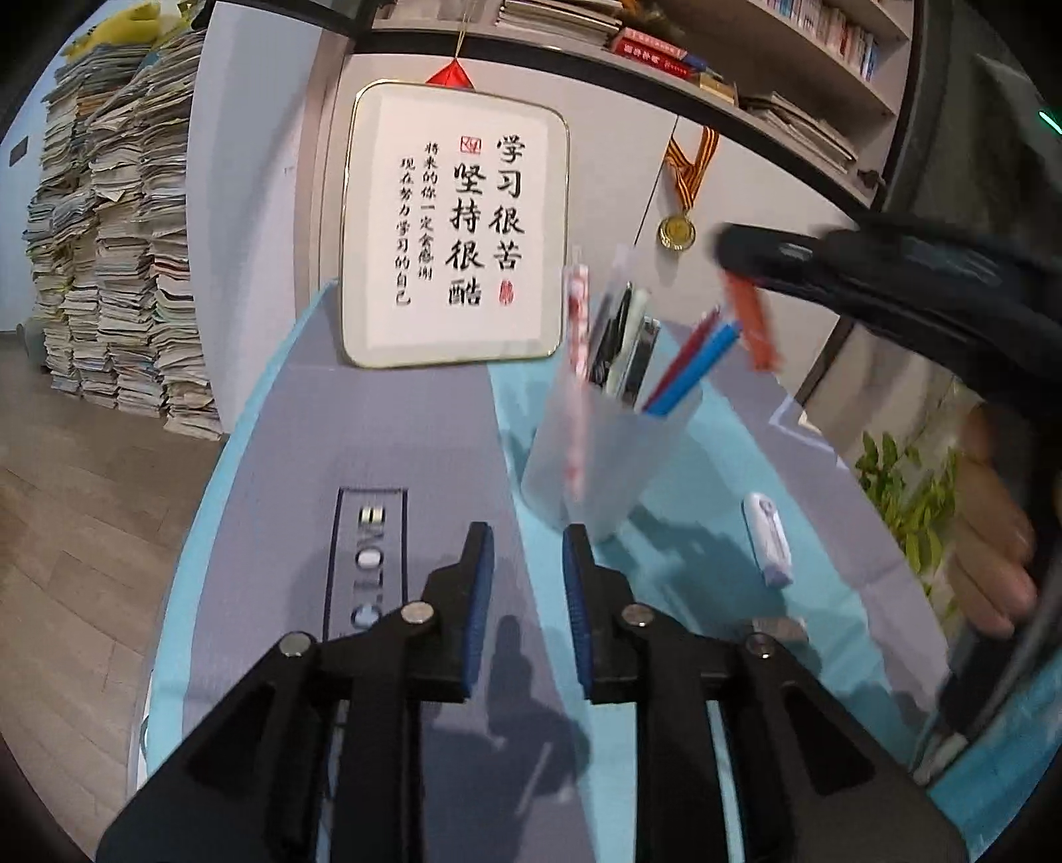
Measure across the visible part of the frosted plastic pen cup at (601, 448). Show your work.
True span ≈ 6.6 cm
Edge pixels: (539, 426), (660, 469)
Apparent span = sqrt((660 - 539)^2 + (469 - 426)^2) = 128 px
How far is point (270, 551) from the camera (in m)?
0.17
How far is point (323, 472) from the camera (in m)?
0.21
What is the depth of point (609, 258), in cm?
62.7
